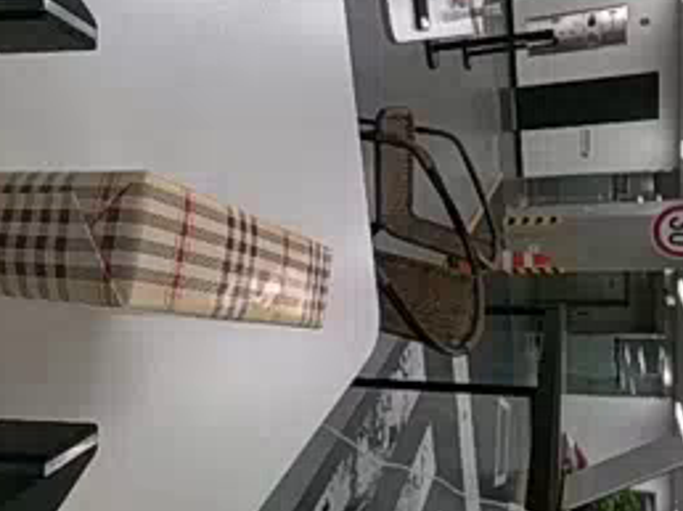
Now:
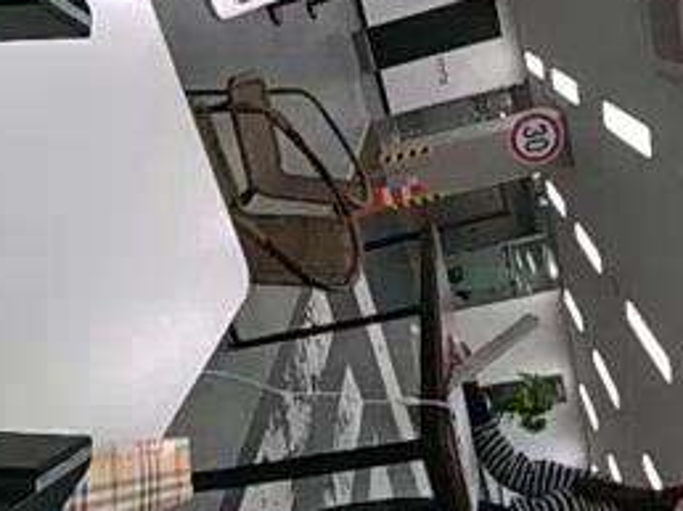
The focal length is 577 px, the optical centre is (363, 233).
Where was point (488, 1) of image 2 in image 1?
[651, 80]
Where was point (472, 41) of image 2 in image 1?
[624, 118]
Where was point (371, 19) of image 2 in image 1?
[523, 79]
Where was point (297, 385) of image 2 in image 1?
[374, 435]
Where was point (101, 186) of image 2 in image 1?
[250, 192]
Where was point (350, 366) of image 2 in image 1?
[431, 429]
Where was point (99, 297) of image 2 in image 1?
[215, 333]
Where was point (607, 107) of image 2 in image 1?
out of view
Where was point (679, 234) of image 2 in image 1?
out of view
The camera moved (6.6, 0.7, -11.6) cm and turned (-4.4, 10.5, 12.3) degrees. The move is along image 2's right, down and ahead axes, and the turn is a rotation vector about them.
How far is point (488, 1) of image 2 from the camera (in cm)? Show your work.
In image 1: (651, 80)
Lens distortion: small
With the camera's turn undone = (651, 80) rotated by (4.4, -10.5, -12.3) degrees = (494, -2)
Disparity in x = 494 - 488 = 6 px, too small to triangulate
Depth by eye ~ 795.2 cm
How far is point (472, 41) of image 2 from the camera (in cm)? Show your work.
In image 1: (624, 118)
Lens distortion: small
With the camera's turn undone = (624, 118) rotated by (4.4, -10.5, -12.3) degrees = (477, 39)
Disparity in x = 477 - 472 = 5 px, too small to triangulate
Depth by eye ~ 808.5 cm
